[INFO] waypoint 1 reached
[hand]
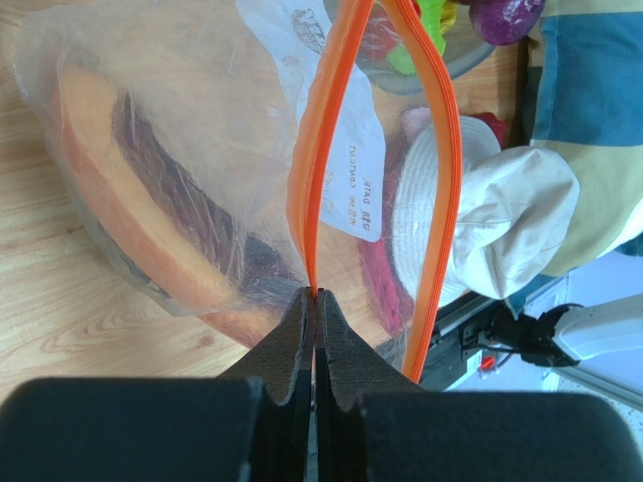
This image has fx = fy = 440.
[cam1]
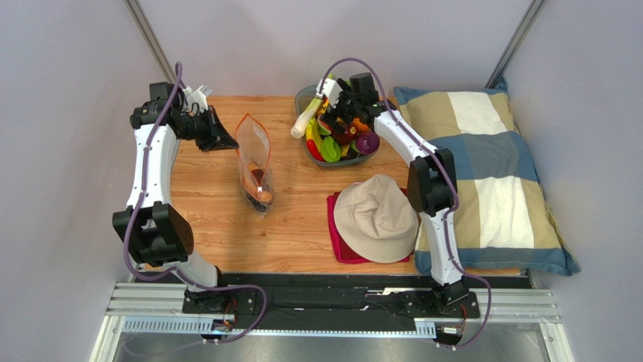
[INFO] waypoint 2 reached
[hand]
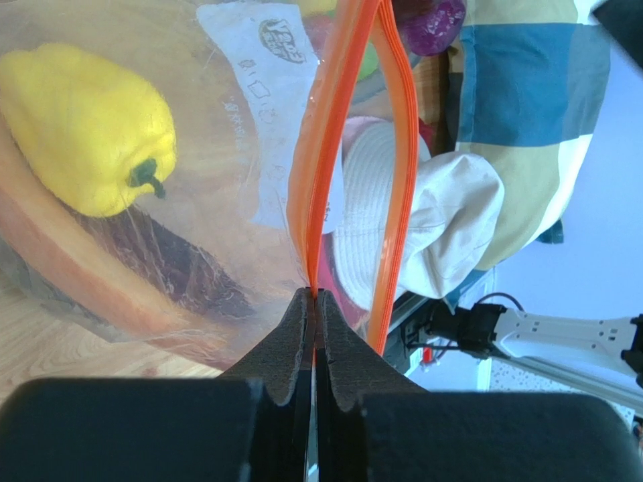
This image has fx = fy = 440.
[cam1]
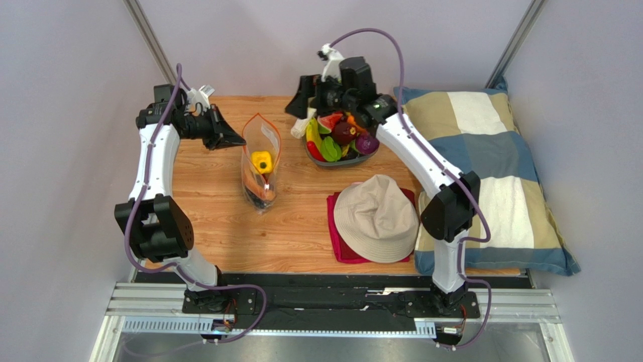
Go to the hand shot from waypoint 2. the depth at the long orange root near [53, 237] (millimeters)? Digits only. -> 225
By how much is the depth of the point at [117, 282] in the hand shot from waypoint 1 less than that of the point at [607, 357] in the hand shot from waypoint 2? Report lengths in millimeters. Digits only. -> 180
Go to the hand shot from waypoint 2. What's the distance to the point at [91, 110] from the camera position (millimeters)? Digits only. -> 210
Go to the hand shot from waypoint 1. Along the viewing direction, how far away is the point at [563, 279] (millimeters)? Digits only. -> 929
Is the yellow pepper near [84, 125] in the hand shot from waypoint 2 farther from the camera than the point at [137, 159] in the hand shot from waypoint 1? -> yes
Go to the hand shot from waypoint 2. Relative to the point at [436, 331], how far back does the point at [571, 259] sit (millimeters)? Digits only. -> 140
